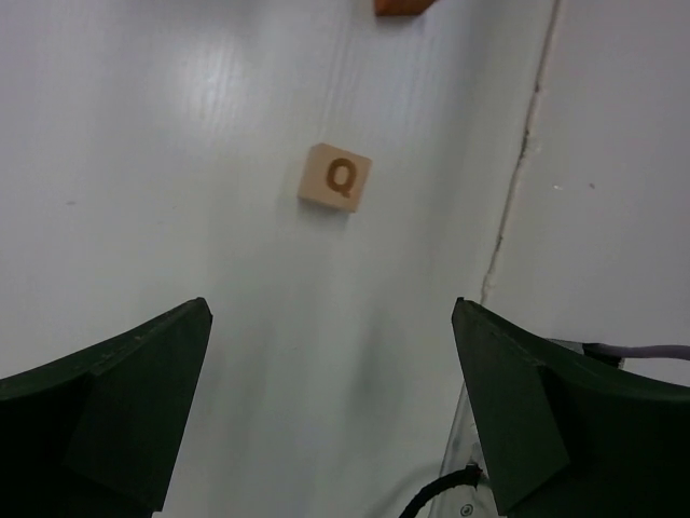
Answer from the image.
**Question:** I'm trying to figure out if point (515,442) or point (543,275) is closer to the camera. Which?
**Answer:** point (515,442)

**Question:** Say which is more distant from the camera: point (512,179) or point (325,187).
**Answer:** point (512,179)

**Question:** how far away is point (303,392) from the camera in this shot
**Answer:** 26.6 cm

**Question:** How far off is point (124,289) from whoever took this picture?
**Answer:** 23.1 cm

